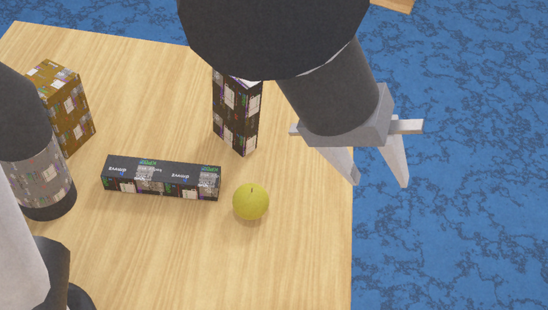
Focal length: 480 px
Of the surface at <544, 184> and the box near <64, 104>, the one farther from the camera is the surface at <544, 184>.
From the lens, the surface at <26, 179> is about 68 centimeters away.
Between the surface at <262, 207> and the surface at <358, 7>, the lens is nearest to the surface at <358, 7>.
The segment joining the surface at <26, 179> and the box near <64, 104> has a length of 15 centimeters.
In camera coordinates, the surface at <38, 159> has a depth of 66 centimeters.
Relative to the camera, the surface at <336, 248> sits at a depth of 78 centimeters.
